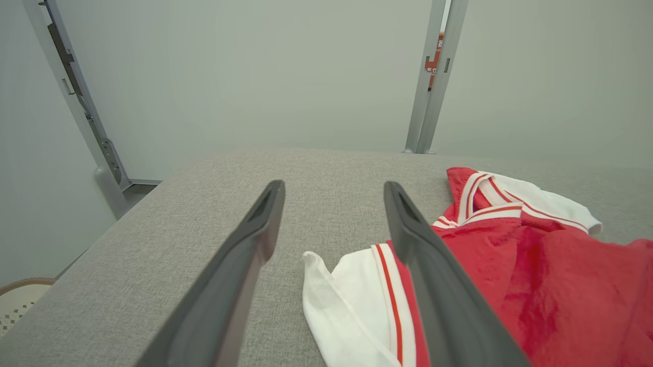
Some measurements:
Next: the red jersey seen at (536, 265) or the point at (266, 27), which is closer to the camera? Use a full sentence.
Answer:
When the red jersey seen at (536, 265) and the point at (266, 27) are compared by distance to the camera, the closer is the red jersey seen at (536, 265).
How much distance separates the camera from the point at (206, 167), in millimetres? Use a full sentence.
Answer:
Along the camera's viewing axis, the point at (206, 167) is 401 mm out.
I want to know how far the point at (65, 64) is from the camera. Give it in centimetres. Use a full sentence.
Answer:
The point at (65, 64) lies at roughly 65.6 cm from the camera.
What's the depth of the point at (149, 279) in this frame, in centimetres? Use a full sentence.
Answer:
From the lens, the point at (149, 279) is about 22.3 cm away.
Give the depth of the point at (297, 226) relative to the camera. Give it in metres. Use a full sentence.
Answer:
The point at (297, 226) appears at a camera distance of 0.274 m.
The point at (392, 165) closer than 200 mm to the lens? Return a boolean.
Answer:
False
